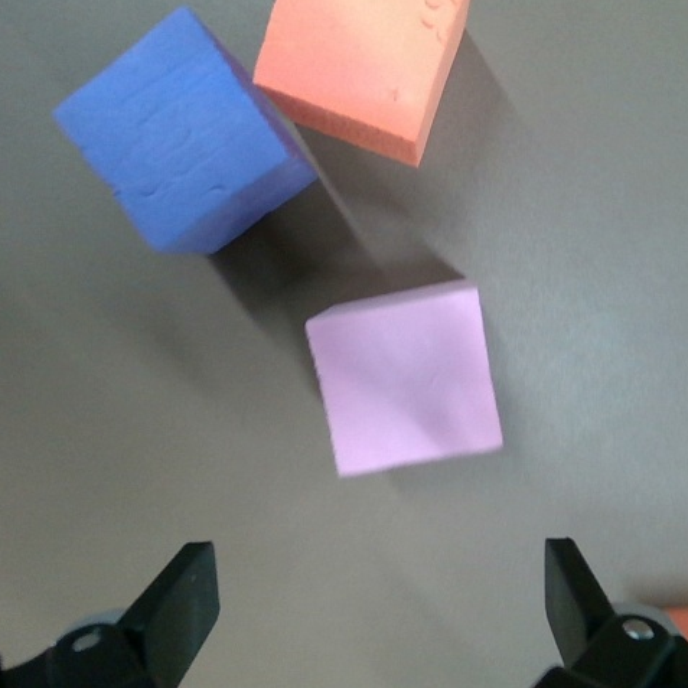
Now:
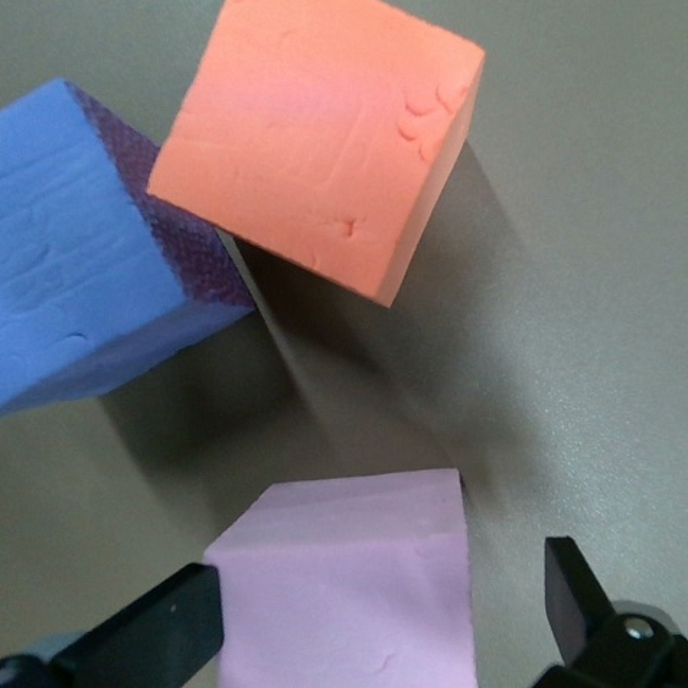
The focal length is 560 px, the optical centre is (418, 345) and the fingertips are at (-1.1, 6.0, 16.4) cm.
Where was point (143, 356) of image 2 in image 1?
[248, 214]
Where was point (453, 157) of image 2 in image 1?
[458, 41]
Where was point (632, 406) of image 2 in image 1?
[605, 227]
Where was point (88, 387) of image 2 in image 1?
[212, 240]
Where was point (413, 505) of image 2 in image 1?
[442, 288]
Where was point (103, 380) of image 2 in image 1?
[223, 233]
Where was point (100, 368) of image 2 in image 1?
[227, 218]
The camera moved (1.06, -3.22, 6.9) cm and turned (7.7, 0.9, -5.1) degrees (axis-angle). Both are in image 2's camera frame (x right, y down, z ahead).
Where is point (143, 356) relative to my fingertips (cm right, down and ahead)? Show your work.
Same point in image 1: (248, 214)
Lens distortion: small
With the camera's turn undone = (248, 214) rotated by (-7.7, -0.9, 5.1) degrees = (251, 276)
Shift in x = 251 - 143 = 108 px
Pixels from centre = 251 - 418 = -167 px
Depth = (focal length × move right - pixels from centre × move ahead) / shift = (560 × 1.06 - (-167) × 6.9) / 108 = (593.6 - (-1152.3)) / 108 = 1745.9 / 108 = 16.2 cm
Right of the camera = (x - centre x) × depth / focal length = (143 - 418) × 16.2 / 560 = -8.0 cm
Down from the camera = (y - centre y) × depth / focal length = (356 - 345) × 16.2 / 560 = 0.3 cm
From the fingertips = (right, down, depth) - fingertips = (-8.0, 0.3, 16.2) - (-1.1, 6.0, 16.4) = (-6.9, -5.7, -0.2) cm
Would the fingertips close on that exact spot? no
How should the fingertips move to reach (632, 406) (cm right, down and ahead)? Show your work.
Same point in image 1: (605, 227)
Lens distortion: small
With the camera's turn undone = (605, 227) rotated by (-7.7, -0.9, 5.1) degrees = (598, 320)
Shift in y = 320 - 406 = -86 px
Pixels from centre = 320 - 345 = -25 px
Depth = (focal length × move down - pixels from centre × move ahead) / shift = (560 × (-3.22) - (-25) × 6.9) / (-86) = (-1803.2 - (-172.5)) / (-86) = -1630.7 / (-86) = 19.0 cm
Right of the camera = (x - centre x) × depth / focal length = (632 - 418) × 19.0 / 560 = 7.3 cm
Down from the camera = (y - centre y) × depth / focal length = (406 - 345) × 19.0 / 560 = 2.1 cm
From the fingertips = (right, down, depth) - fingertips = (7.3, 2.1, 19.0) - (-1.1, 6.0, 16.4) = (8.4, -3.9, 2.6) cm
Would the fingertips close on that exact spot? no
